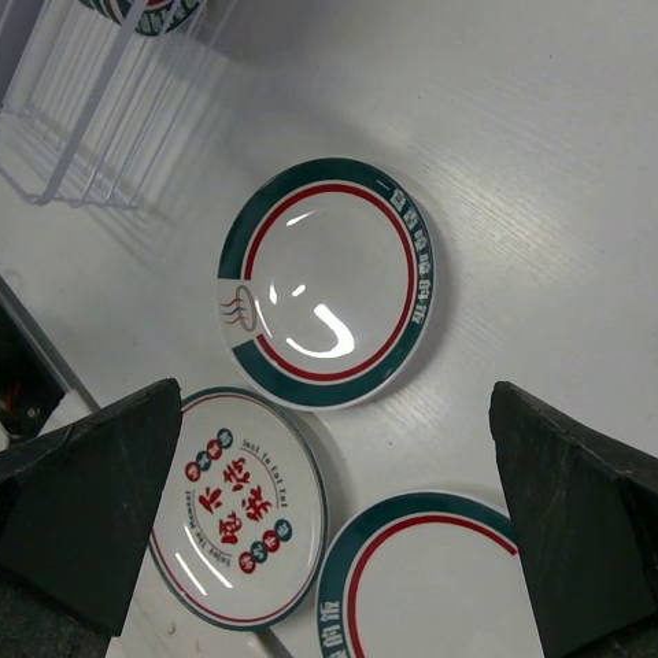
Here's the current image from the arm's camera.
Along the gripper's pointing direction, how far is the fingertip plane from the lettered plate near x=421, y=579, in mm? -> Something like 28 mm.
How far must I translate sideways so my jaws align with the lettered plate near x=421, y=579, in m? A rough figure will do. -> Around 0.06 m to the right.
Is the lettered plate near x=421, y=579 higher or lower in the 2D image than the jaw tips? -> The lettered plate near x=421, y=579 is lower in the 2D image.
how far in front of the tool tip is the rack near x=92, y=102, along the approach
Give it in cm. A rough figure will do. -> The rack near x=92, y=102 is 32 cm ahead.
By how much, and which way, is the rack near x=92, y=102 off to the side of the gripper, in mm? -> For the rack near x=92, y=102: 204 mm to the left.
